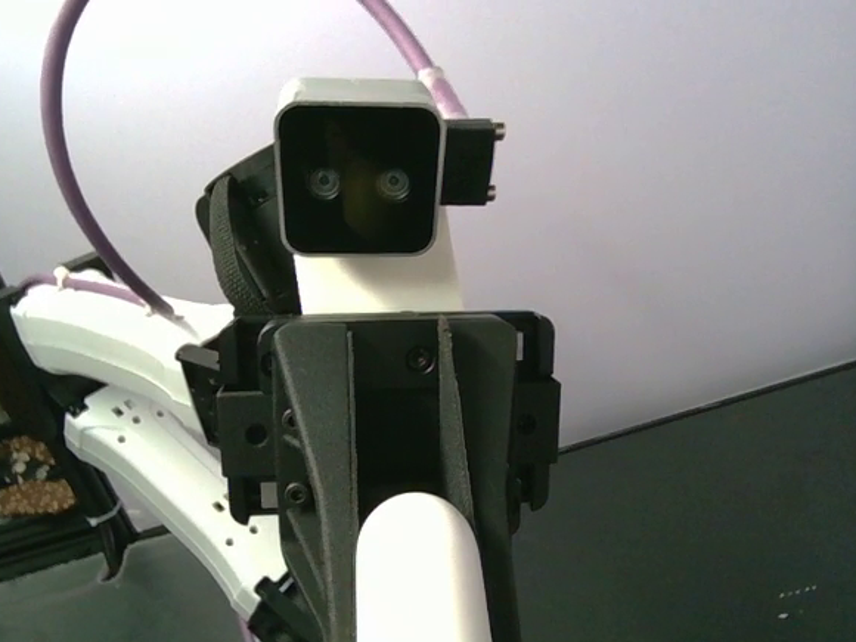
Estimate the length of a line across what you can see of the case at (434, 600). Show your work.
Physical size ~ 2.2 cm
Edge pixels: (356, 600), (486, 600)
Size in the image = 486 - 356 = 130 px
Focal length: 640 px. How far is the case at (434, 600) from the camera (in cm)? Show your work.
Distance from the camera = focal length * physical size / size in the image = 640 * 2.2 / 130 = 10.8 cm
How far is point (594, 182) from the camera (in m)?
0.69
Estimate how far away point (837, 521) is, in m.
0.56
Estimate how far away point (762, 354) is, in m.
0.82
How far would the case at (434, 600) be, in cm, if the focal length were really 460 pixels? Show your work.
Distance from the camera = focal length * physical size / size in the image = 460 * 2.2 / 130 = 7.8 cm
